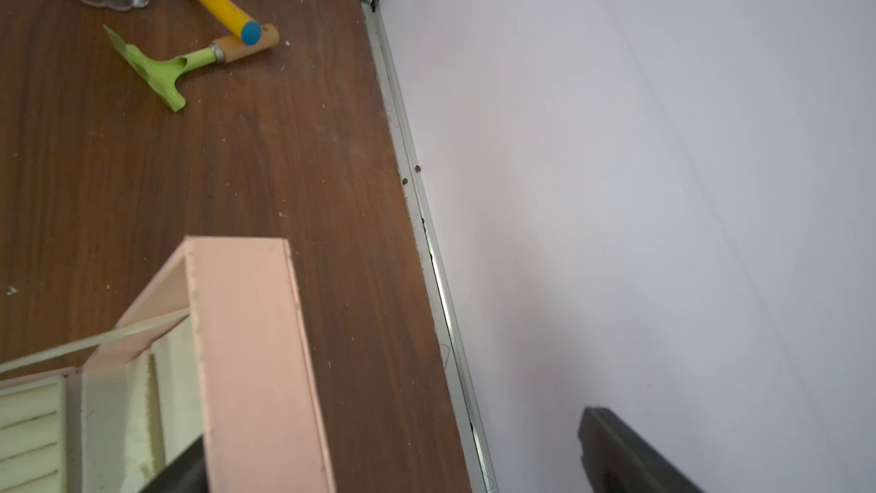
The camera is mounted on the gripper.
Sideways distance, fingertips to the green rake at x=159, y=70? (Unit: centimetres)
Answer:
Probably 24.4 cm to the left.
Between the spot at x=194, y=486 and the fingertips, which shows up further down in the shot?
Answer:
The spot at x=194, y=486 is further down in the shot.
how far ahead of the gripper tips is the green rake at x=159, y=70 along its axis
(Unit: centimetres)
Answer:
30.1 cm.
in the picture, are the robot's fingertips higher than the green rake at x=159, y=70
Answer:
No.
